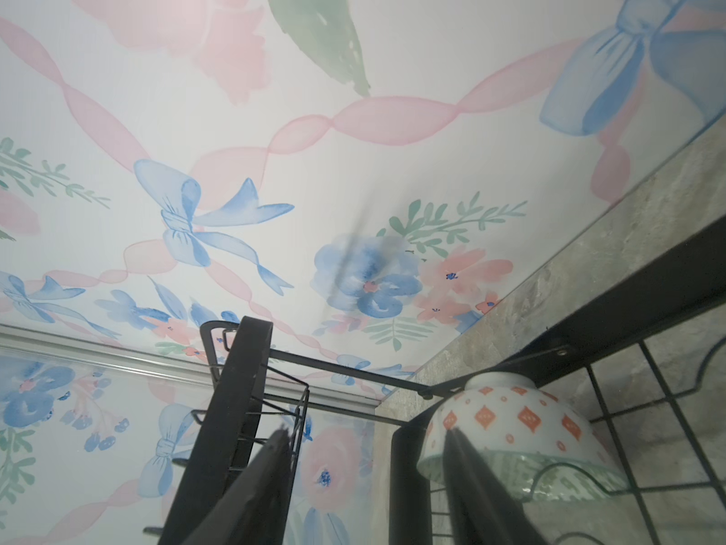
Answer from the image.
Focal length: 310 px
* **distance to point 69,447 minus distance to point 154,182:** 220 mm
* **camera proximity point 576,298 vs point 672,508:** point 672,508
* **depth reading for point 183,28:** 203 mm
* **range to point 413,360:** 524 mm
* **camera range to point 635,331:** 174 mm
